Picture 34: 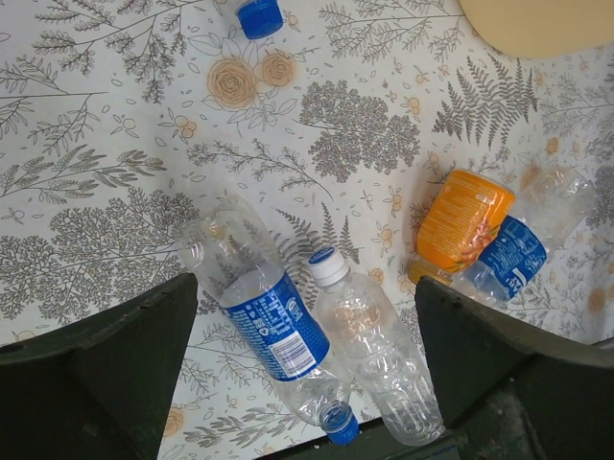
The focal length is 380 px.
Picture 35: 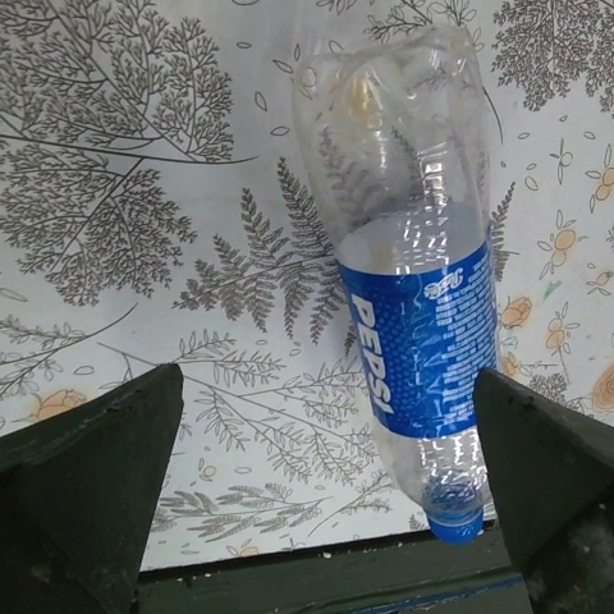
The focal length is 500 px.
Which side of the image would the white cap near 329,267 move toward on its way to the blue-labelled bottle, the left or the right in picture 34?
Left
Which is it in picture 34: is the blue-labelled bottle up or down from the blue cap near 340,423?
Up
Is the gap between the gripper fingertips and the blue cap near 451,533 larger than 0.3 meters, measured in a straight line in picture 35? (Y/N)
N
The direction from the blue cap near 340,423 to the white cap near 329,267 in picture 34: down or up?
Up
